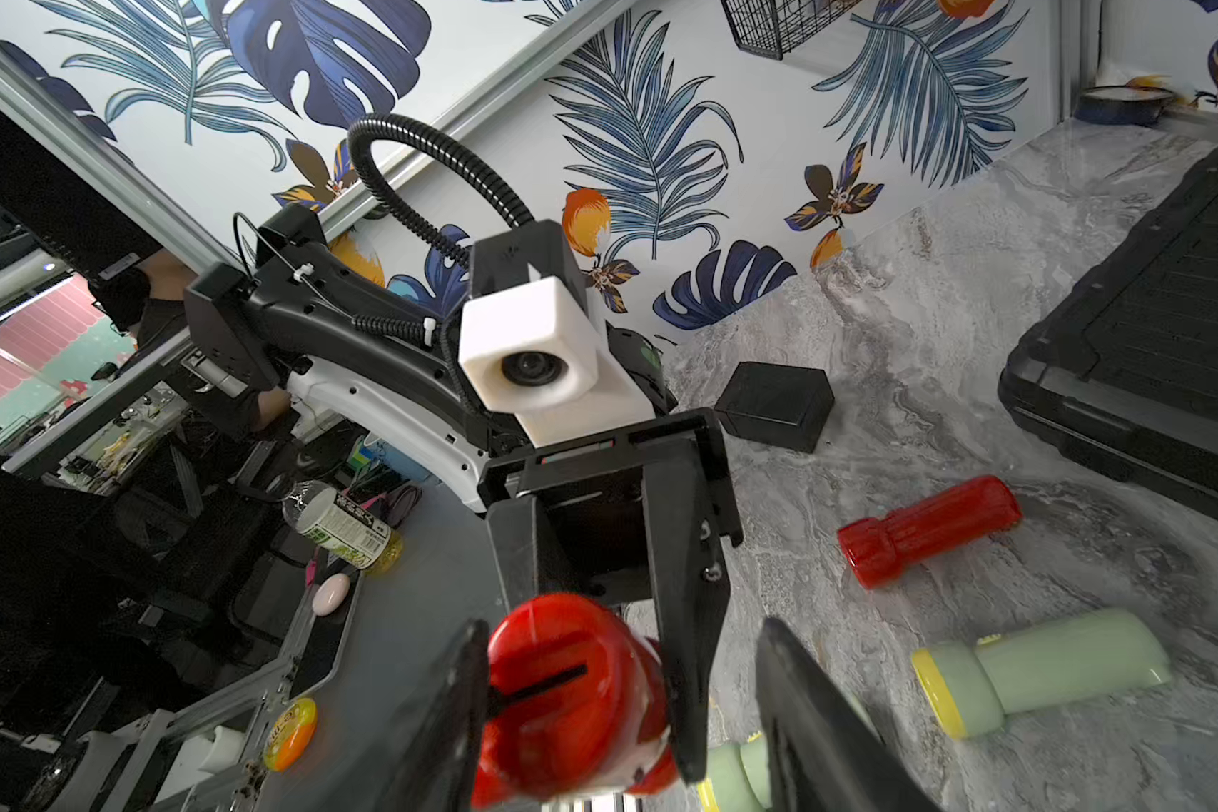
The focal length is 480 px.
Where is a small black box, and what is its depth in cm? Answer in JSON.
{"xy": [772, 406], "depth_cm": 49.6}
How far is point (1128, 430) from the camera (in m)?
0.31
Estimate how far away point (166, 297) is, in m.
0.68
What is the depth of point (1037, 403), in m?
0.36
